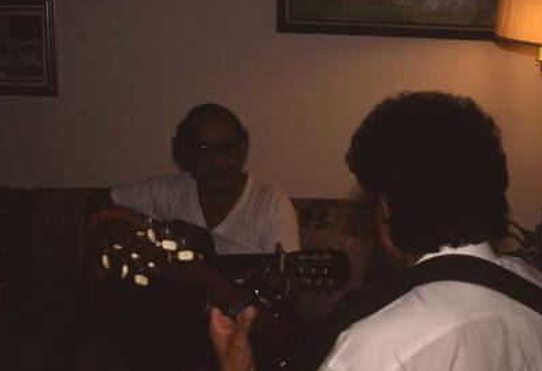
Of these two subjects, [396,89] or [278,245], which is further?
[396,89]

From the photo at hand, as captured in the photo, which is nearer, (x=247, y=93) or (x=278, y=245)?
(x=278, y=245)

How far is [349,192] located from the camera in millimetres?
3239

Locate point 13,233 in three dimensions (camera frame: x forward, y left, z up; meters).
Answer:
(3.08, 1.02, -0.19)

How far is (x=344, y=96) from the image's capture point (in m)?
3.16

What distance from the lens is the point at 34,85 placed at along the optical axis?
3.41 metres

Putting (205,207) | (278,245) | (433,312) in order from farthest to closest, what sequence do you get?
(205,207)
(278,245)
(433,312)

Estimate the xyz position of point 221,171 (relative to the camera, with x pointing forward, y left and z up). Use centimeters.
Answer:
(273, 17, 5)

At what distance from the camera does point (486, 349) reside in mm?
1173

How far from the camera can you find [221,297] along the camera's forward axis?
2054 mm

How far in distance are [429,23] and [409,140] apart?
70.6 inches

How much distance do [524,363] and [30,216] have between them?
228cm

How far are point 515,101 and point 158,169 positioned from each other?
1.51m

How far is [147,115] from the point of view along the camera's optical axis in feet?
11.0

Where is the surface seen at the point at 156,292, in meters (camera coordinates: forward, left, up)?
(2.37, 0.35, -0.32)

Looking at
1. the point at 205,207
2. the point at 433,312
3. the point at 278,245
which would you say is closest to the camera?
the point at 433,312

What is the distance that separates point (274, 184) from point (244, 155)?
17cm

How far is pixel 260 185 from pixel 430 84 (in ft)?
2.66

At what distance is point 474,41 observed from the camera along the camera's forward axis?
119 inches

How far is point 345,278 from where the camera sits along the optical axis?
234 cm

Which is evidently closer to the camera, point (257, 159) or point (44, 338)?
point (44, 338)

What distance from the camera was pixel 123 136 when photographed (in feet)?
11.2

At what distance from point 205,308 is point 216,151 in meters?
0.67
